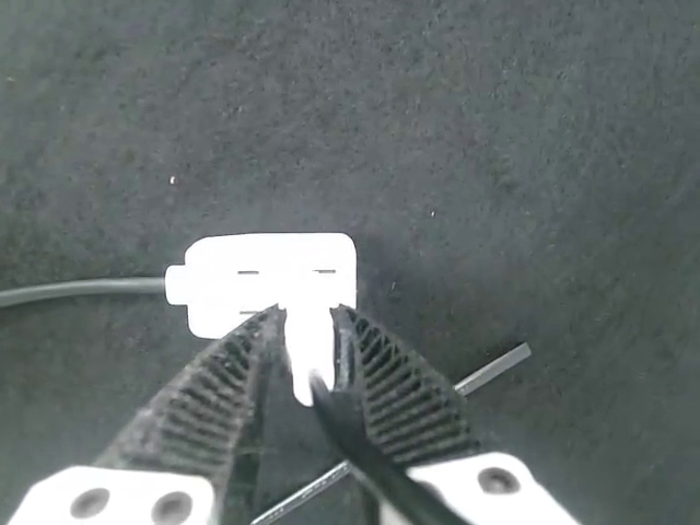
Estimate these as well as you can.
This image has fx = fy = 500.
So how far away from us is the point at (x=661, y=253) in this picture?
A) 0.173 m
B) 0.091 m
A) 0.173 m
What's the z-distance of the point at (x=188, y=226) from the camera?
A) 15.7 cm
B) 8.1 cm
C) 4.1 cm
A) 15.7 cm
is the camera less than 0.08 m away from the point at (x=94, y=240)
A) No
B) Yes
A) No
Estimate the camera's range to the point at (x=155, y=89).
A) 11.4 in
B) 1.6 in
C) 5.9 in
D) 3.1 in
C) 5.9 in
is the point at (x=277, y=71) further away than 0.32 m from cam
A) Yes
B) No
B) No
